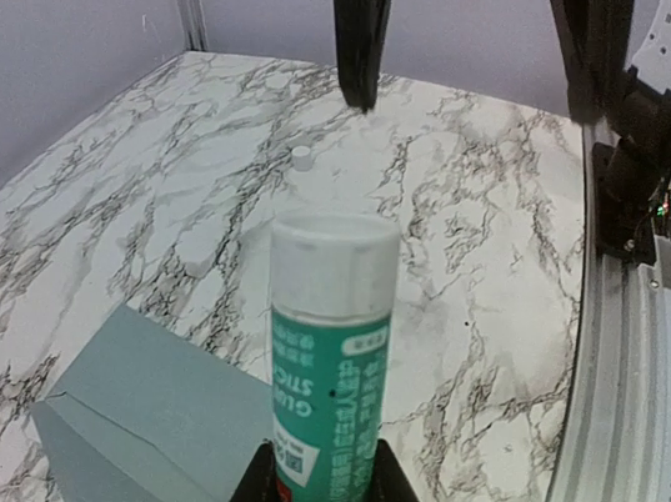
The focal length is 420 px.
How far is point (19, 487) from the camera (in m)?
0.225
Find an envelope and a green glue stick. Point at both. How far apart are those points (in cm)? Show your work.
Envelope: at (153, 428), depth ~ 26.3 cm
Green glue stick: at (333, 260), depth ~ 5.5 cm
Difference across the image ~ 17.7 cm
Depth difference = 26.3 - 5.5 = 20.8 cm
Distance = sqrt(difference across the image**2 + depth difference**2) = sqrt(17.7**2 + 20.8**2) = 27.3 cm
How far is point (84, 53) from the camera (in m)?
0.571
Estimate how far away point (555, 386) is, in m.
0.264
